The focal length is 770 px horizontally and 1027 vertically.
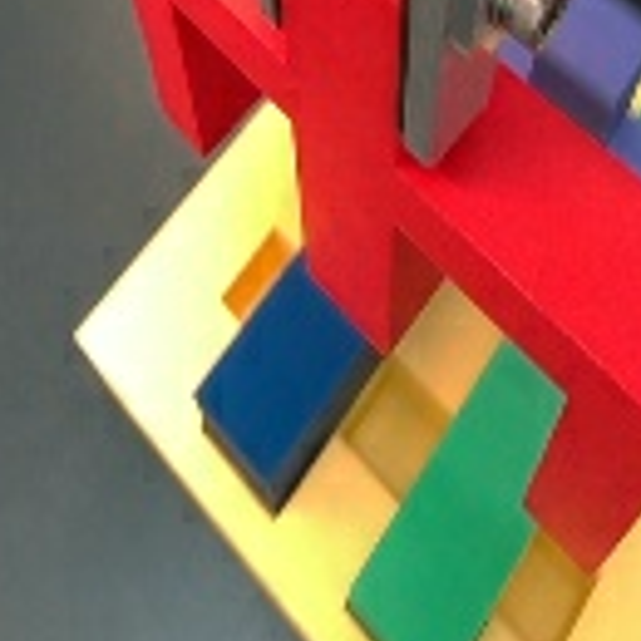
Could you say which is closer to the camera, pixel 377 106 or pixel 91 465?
pixel 377 106

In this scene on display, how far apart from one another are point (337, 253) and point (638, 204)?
0.07 meters

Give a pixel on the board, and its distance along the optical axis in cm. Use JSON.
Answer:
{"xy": [179, 318], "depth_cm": 31.2}

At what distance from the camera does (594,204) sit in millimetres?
146

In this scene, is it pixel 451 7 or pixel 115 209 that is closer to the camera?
pixel 451 7

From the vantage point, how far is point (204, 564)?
1.108 feet

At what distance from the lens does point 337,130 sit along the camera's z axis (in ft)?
0.52

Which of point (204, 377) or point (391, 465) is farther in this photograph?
point (391, 465)

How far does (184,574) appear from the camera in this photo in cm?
33.7

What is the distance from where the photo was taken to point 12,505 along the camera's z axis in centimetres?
34.8

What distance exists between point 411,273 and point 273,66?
0.174 feet

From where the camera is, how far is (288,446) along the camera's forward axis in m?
0.27

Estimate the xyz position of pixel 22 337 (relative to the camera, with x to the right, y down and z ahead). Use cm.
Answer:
(-14.3, 0.6, 37.1)

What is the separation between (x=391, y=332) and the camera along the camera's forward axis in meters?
0.20

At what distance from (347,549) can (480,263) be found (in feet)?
0.51

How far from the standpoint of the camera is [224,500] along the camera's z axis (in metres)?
0.29

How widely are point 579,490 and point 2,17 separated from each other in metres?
0.39

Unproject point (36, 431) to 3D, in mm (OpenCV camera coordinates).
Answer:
(-129, 37, 357)
